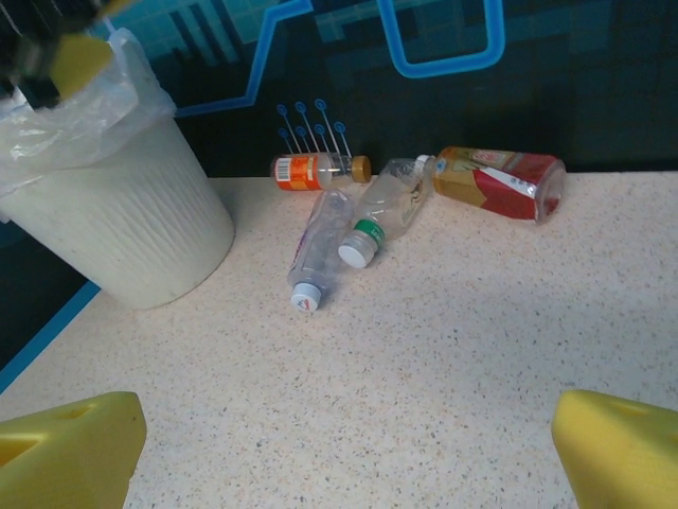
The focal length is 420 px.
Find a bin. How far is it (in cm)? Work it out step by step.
Pixel: (128, 227)
Endpoints: (26, 233), (186, 140)
Apparent size = √((186 - 26)² + (233 - 140)²) = 185 px
True size ≈ 22.8 cm
Distance = focal length × true size / apparent size = 420 × 22.8 / 185 = 51.8 cm
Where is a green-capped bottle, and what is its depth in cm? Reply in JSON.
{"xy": [390, 206], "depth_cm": 51.2}
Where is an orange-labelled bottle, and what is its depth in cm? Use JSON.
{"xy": [316, 169], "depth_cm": 63.6}
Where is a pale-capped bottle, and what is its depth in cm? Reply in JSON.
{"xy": [317, 248], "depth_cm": 49.8}
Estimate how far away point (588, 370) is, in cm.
34.1
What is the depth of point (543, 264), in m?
0.428
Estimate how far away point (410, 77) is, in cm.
51.8
